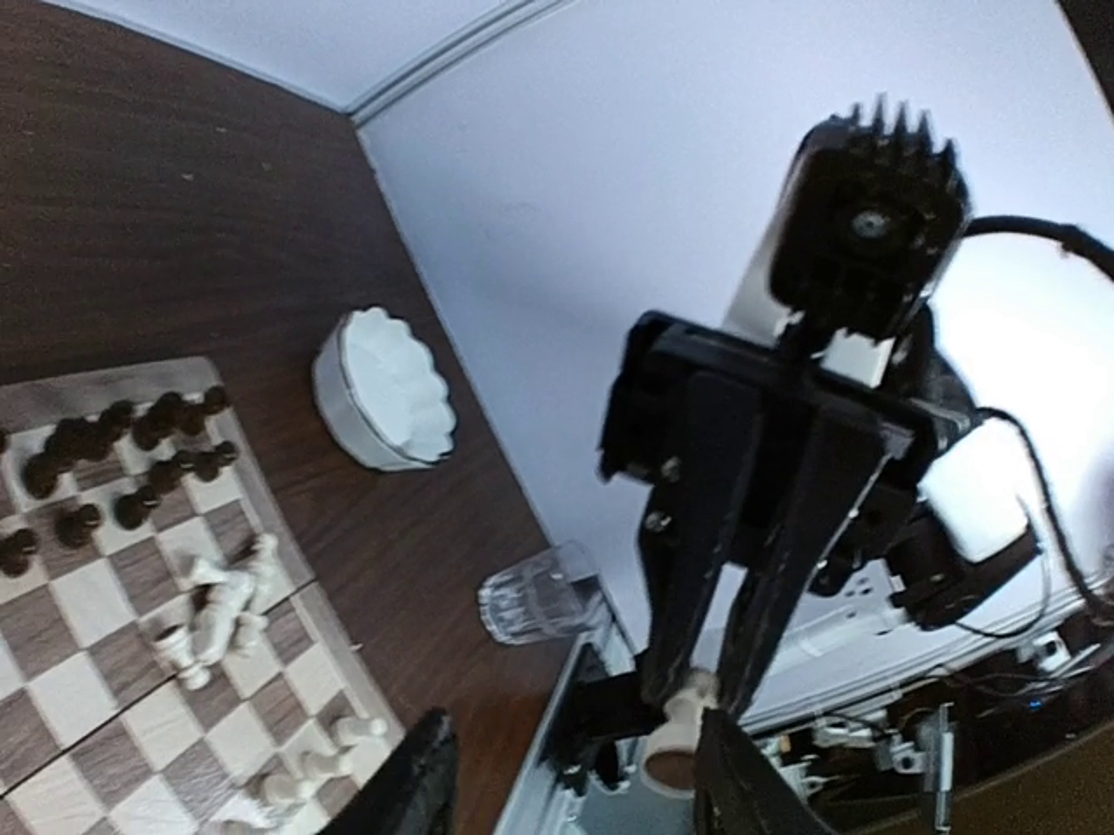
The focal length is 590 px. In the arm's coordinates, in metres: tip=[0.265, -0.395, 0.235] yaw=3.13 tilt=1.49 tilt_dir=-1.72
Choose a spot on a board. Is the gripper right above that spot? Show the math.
Board: pixel (110, 748)
Spot straight below the gripper: (124, 791)
Offset right in the image ≈ -0.012 m
Offset up in the image ≈ 0.012 m
Image right, in the arm's axes = (cos(yaw), sin(yaw)) = (cos(3.13), sin(3.13)) = (-1.000, 0.012)
Image up, in the arm's axes = (-sin(yaw), cos(yaw)) = (-0.012, -1.000)
Move = offset right * image right + offset up * image up = -0.012 * (-1.000, 0.012) + 0.012 * (-0.012, -1.000) = (0.012, -0.012) m
Goal = tip + move = (0.265, -0.395) + (0.012, -0.012) = (0.277, -0.407) m
Distance to move = sqrt(0.012^2 + (-0.012)^2) = 0.017 m
Lined up (within 0.02 m)? 0.017 < 0.02, so yes
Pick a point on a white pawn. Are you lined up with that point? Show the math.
White pawn: pixel (171, 644)
Spot straight below the gripper: (124, 791)
Offset right in the image ≈ -0.014 m (as if seen from straight overhead; perspective puts the point's pixel right of the landing spot)
Offset up in the image ≈ 0.063 m
Image right, in the arm's axes = (cos(yaw), sin(yaw)) = (cos(3.13), sin(3.13)) = (-1.000, 0.012)
Image up, in the arm's axes = (-sin(yaw), cos(yaw)) = (-0.012, -1.000)
Move = offset right * image right + offset up * image up = -0.014 * (-1.000, 0.012) + 0.063 * (-0.012, -1.000) = (0.013, -0.063) m
Goal = tip + move = (0.265, -0.395) + (0.013, -0.063) = (0.278, -0.458) m
Distance to move = sqrt(0.013^2 + (-0.063)^2) = 0.064 m
Lined up (within 0.02 m)? 0.064 >= 0.02, so no
